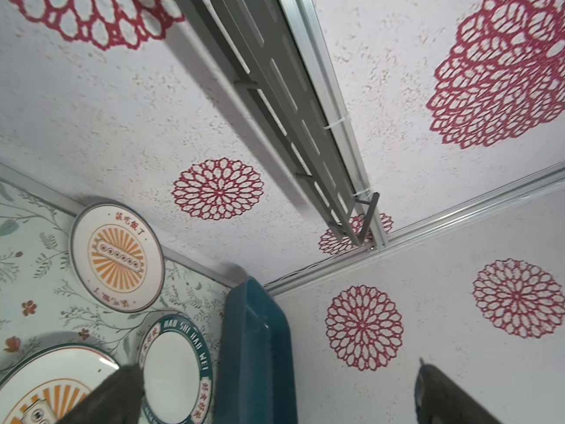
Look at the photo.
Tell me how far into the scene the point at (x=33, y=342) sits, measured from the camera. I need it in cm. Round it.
33 cm.

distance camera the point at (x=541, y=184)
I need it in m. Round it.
0.74 m.

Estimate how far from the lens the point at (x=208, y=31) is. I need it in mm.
236 mm.

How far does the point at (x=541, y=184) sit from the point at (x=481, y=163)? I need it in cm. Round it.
22 cm.

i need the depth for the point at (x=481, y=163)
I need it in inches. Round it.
26 in.

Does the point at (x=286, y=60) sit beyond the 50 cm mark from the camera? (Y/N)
N.

